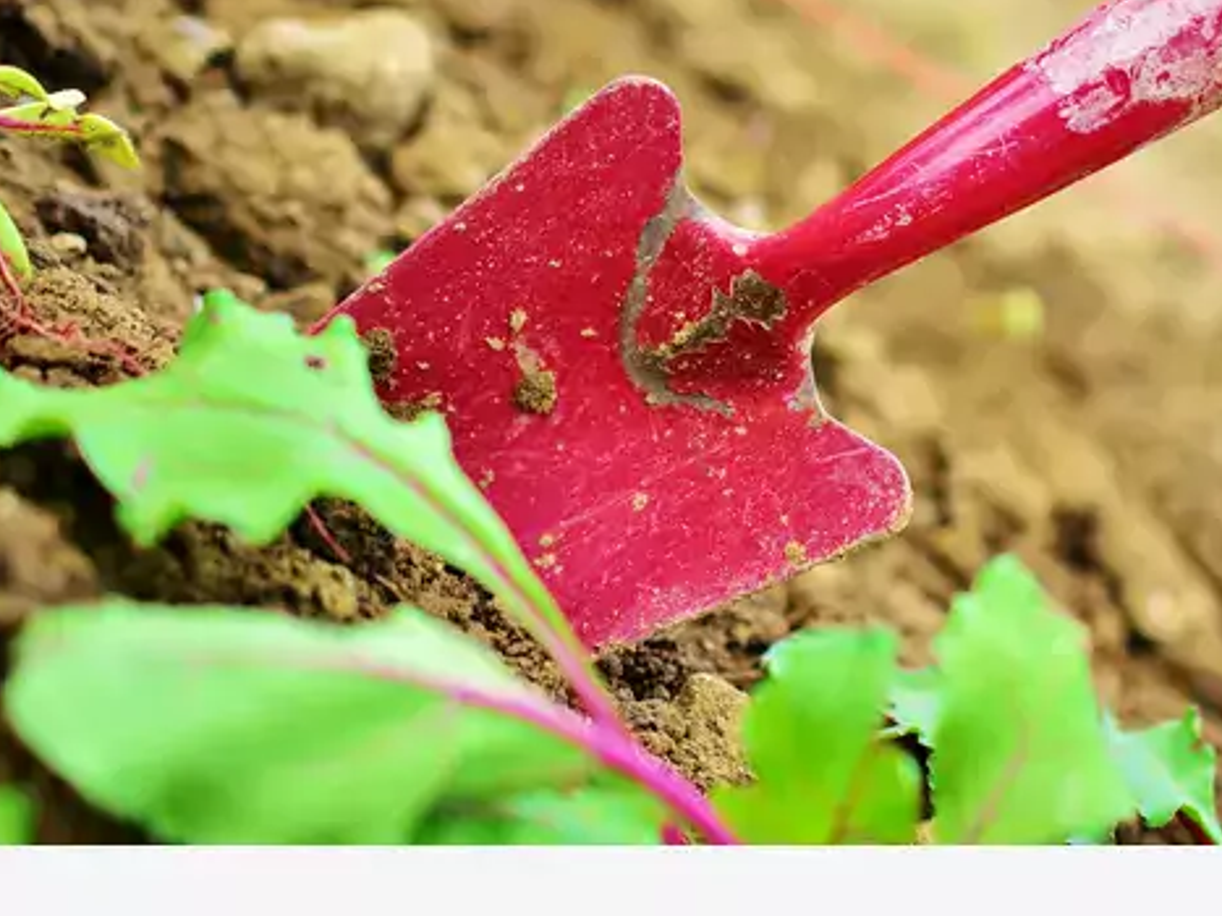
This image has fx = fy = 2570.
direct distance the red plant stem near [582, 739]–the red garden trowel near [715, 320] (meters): 0.14
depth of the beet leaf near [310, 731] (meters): 0.35
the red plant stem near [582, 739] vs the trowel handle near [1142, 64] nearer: red plant stem
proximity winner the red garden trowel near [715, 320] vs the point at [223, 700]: point at [223, 700]
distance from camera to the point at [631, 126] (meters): 0.49
